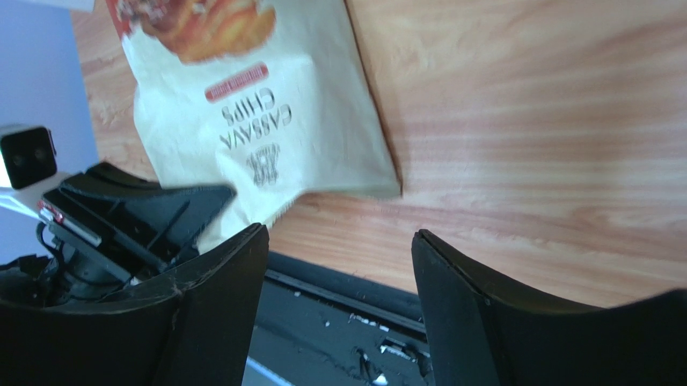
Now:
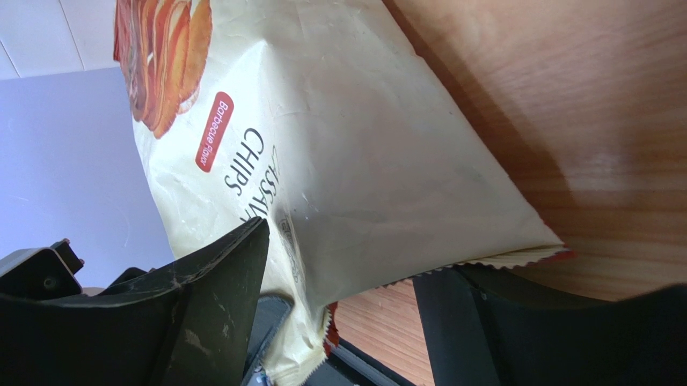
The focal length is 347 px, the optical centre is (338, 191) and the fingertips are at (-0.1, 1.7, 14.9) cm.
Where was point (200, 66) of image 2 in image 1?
[255, 44]
